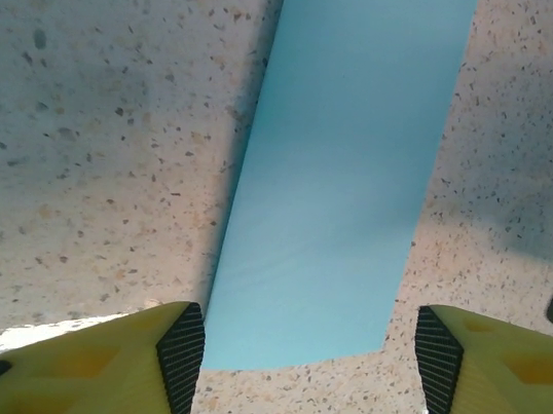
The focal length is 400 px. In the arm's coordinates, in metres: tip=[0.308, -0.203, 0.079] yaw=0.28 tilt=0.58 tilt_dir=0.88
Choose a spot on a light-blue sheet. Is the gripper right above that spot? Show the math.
Light-blue sheet: at (373, 29)
Where the gripper would land: (225, 239)
Gap right in the picture ≈ 0.066 m
Gap up in the picture ≈ 0.083 m
Picture right, in the arm's axes = (cos(yaw), sin(yaw)) = (cos(0.28), sin(0.28)) = (0.961, 0.276)
Picture up, in the arm's axes = (-sin(yaw), cos(yaw)) = (-0.276, 0.961)
Move = gap right × picture right + gap up × picture up = 0.066 × (0.961, 0.276) + 0.083 × (-0.276, 0.961) = (0.041, 0.098) m
Target = tip + move = (0.308, -0.203) + (0.041, 0.098) = (0.349, -0.105) m
Length of the move = √(0.041² + 0.098²) = 0.106 m
Lined up (within 0.02 m)? 0.106 ≥ 0.02, so no
